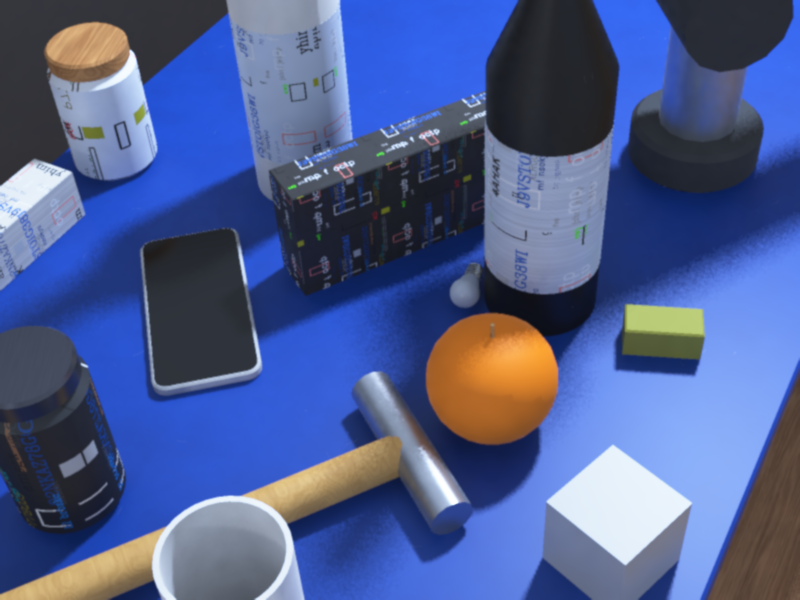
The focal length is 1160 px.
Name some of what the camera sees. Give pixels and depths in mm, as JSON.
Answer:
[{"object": "jar", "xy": [54, 434], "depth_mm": 609}, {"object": "phone", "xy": [198, 312], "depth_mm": 785}]

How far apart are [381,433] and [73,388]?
7.19 inches

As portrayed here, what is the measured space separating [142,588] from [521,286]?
29.4 cm

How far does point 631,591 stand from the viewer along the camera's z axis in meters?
0.61

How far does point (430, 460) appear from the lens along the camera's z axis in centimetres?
66.5

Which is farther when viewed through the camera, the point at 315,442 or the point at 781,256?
the point at 781,256

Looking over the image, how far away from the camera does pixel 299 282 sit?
31.60 inches

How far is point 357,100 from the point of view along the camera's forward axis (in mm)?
965

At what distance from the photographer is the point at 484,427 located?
66.5cm

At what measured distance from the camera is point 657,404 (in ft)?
2.36

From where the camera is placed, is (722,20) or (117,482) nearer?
(117,482)

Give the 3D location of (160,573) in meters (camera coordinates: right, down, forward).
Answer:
(-0.112, 0.128, 0.539)

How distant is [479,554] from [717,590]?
0.84 m

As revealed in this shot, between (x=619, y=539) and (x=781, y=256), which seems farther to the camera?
(x=781, y=256)

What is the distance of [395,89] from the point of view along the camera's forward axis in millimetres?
974

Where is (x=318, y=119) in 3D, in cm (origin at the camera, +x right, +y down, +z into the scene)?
(-5.8, -12.8, 81.9)

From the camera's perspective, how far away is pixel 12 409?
591 millimetres

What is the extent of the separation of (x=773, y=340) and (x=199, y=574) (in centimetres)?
39.9
